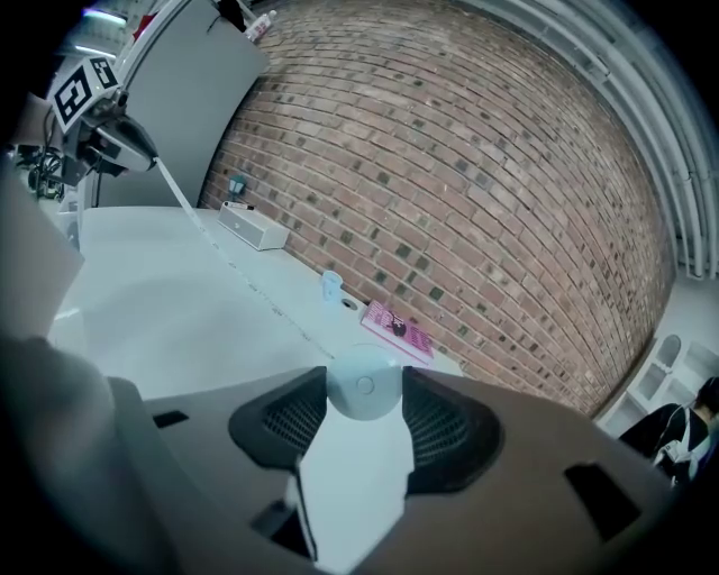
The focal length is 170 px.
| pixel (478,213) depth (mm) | 468 |
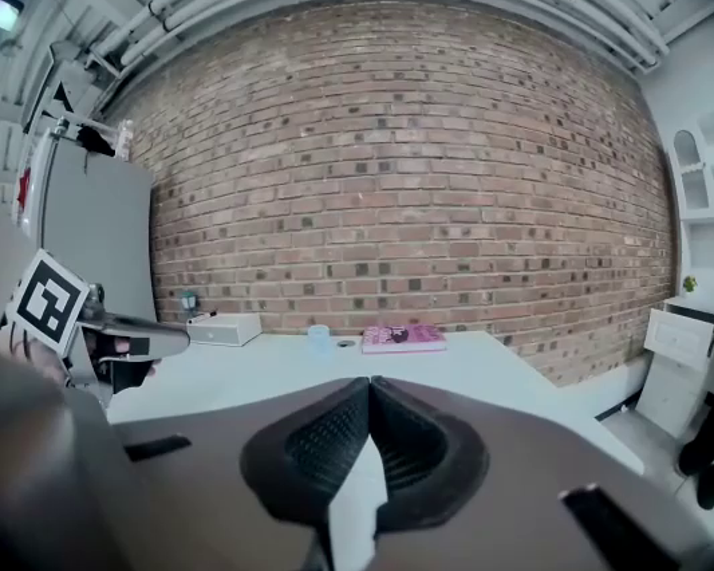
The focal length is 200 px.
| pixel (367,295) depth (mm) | 689 |
